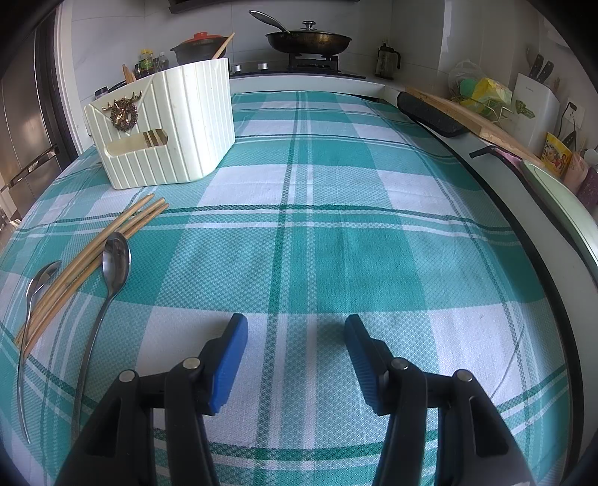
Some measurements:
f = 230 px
Looking at this photo, what's the depth of the point at (187, 210)? Give it in centimetres. A rough figure will do. -> 19 cm
Which lies at the greater depth: the point at (415, 218) or the point at (354, 417)? -> The point at (415, 218)
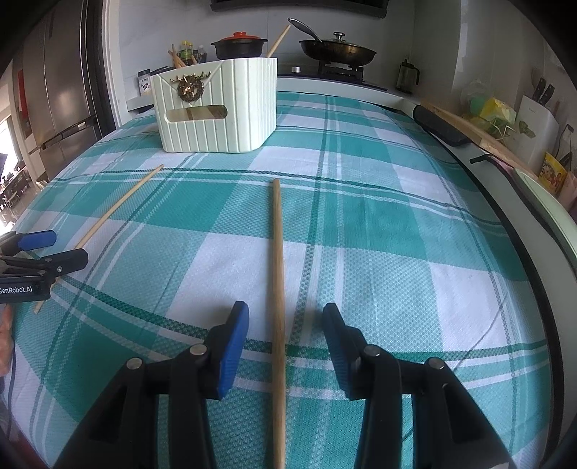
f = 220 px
Looking at this photo, what's the depth of the point at (382, 156)? Give it in centimetres. A rough figure will do. -> 27 cm
Which lies at the greater depth: the point at (311, 430) or the point at (172, 113)? -> The point at (172, 113)
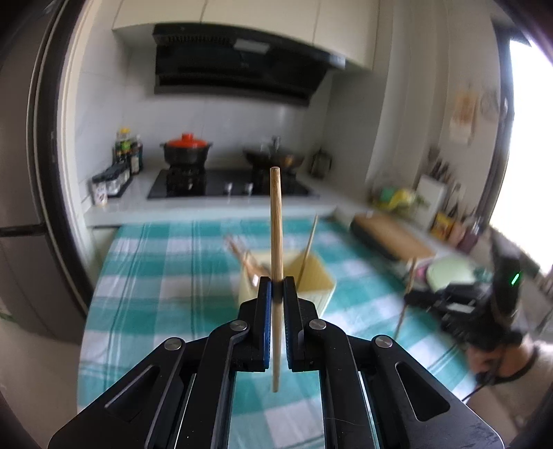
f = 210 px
Looking at this photo, what's the depth of the point at (119, 195)? Give it in centimetres. A rough figure will do. -> 67 cm
Which lies at the greater depth: the point at (199, 271) or the point at (291, 403)? -> The point at (199, 271)
